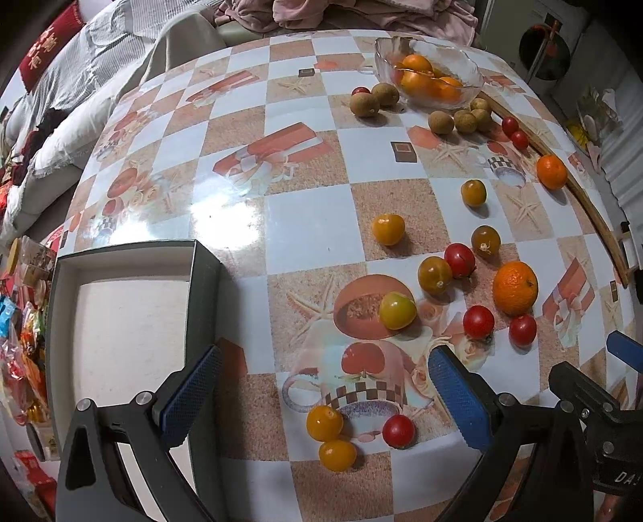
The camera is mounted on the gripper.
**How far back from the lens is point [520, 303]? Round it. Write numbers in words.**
Twelve centimetres.

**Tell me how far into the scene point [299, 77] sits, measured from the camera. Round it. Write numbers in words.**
Twenty-three centimetres.

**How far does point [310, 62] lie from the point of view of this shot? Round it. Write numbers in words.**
Twenty-four centimetres.

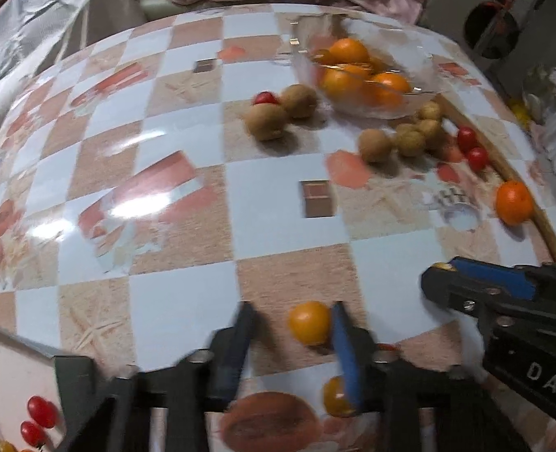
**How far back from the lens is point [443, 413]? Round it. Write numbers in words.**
Five centimetres.

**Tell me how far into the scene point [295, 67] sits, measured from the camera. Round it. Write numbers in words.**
Seventeen centimetres.

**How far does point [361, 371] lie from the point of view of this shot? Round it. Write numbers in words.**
Seven centimetres.

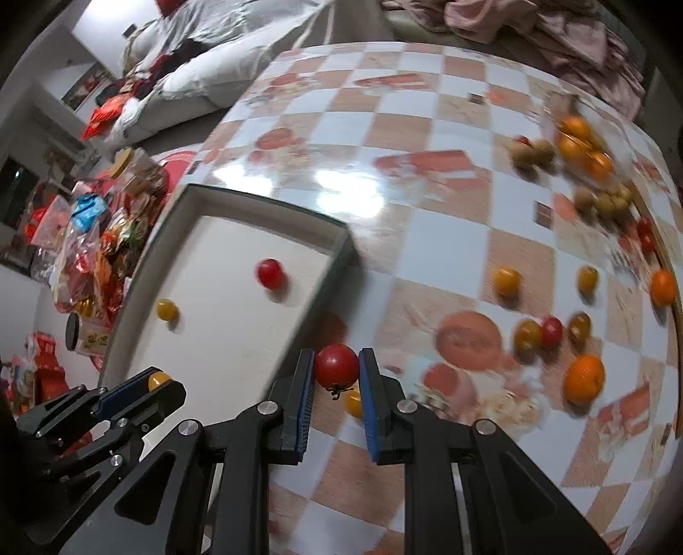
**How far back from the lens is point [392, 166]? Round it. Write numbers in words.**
Twenty-two centimetres.

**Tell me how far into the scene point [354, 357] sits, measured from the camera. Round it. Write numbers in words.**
Eleven centimetres.

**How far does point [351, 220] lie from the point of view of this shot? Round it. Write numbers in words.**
Twenty-two centimetres.

